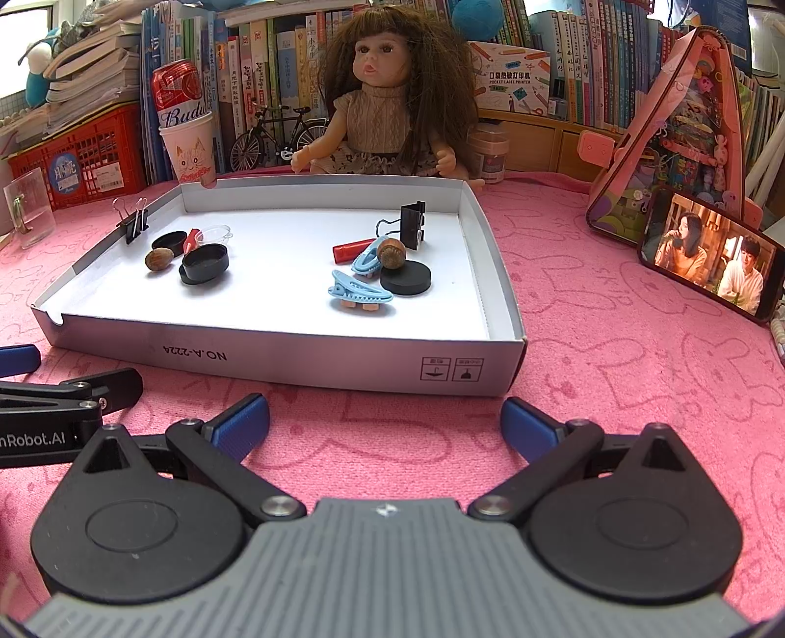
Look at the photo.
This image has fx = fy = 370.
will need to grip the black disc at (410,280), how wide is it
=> 0.032 m
